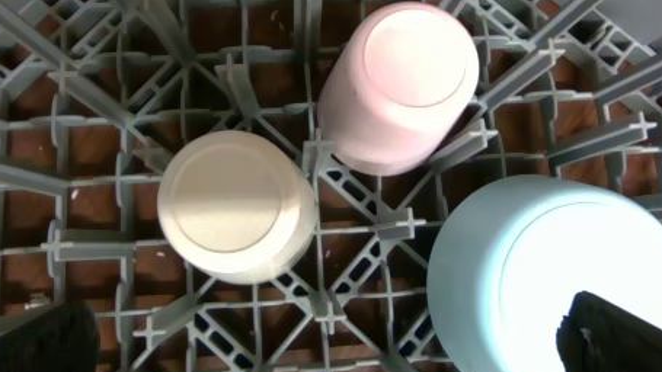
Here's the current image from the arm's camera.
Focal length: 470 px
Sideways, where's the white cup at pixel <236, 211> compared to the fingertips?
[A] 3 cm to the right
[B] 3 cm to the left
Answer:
[B]
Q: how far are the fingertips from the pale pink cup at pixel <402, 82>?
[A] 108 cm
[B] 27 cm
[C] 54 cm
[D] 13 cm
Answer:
[D]
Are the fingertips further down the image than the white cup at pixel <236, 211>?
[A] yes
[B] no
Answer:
[A]
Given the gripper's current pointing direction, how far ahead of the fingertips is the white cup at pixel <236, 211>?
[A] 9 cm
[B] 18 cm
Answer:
[A]
